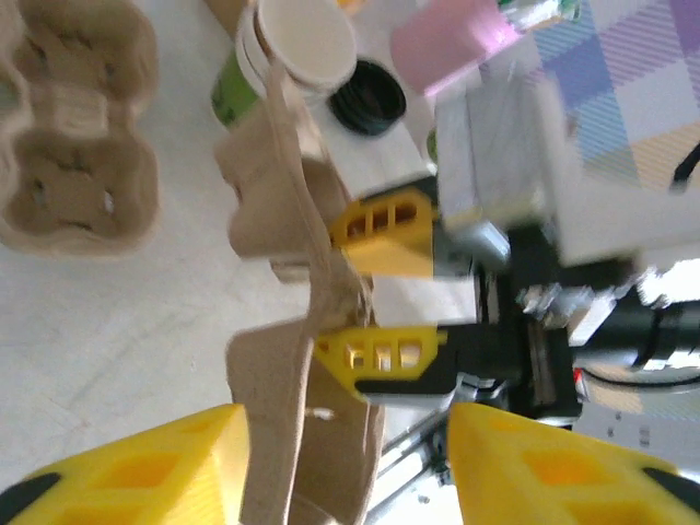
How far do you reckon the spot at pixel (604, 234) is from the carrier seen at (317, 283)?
10.0 centimetres
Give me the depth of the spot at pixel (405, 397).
14.8 centimetres
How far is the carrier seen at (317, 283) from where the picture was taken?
16.3 centimetres
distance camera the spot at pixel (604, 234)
8.7 centimetres
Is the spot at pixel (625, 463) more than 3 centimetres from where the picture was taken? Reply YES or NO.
YES
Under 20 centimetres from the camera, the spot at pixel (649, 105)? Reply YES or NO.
NO
